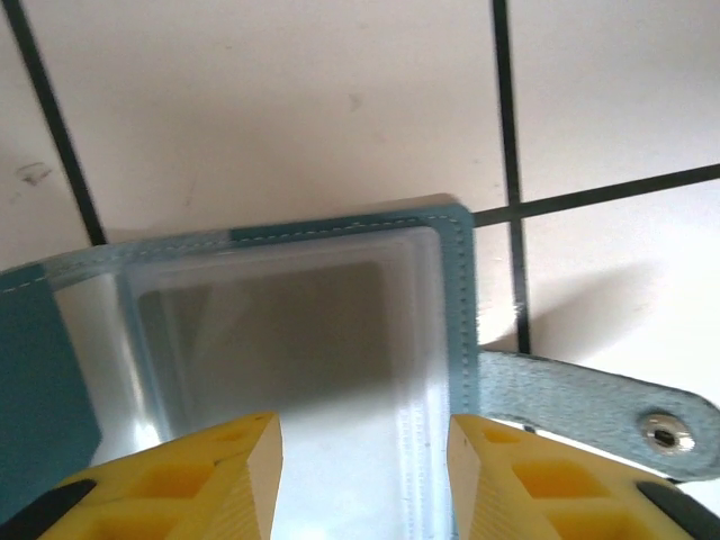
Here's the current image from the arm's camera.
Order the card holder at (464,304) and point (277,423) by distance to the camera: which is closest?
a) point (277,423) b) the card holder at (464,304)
a
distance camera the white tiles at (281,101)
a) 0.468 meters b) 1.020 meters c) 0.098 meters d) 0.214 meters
c
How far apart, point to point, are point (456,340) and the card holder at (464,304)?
0.010 meters
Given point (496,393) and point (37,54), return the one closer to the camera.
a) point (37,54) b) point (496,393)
a
